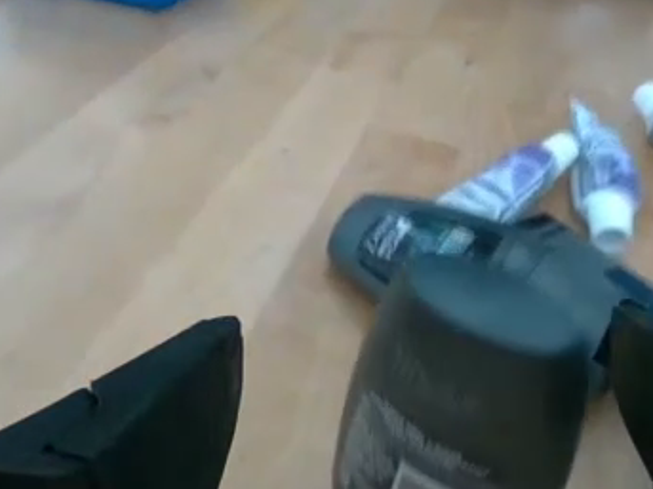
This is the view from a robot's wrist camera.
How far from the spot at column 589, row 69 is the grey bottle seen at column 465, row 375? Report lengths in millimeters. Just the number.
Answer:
335
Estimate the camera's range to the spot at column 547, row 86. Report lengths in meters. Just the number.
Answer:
0.348
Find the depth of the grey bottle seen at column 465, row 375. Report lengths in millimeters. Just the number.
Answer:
86
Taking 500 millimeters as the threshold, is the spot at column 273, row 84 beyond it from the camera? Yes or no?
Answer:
No
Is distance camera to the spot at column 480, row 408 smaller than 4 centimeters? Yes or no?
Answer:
No
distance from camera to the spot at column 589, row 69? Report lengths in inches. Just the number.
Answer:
14.3
